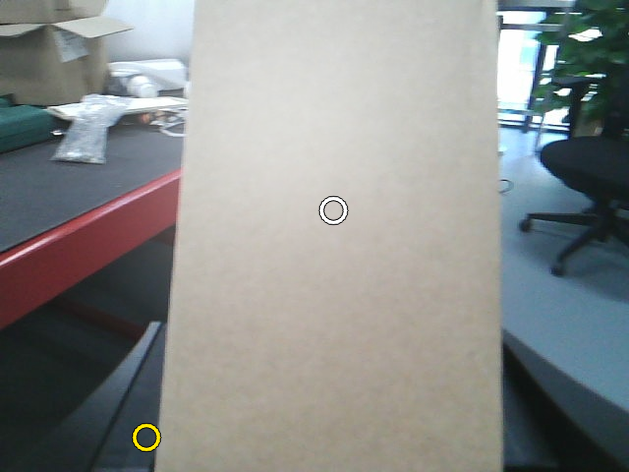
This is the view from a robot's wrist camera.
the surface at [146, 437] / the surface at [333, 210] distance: 0.045 m
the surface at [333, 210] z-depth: 0.077 m
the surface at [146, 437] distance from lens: 0.075 m
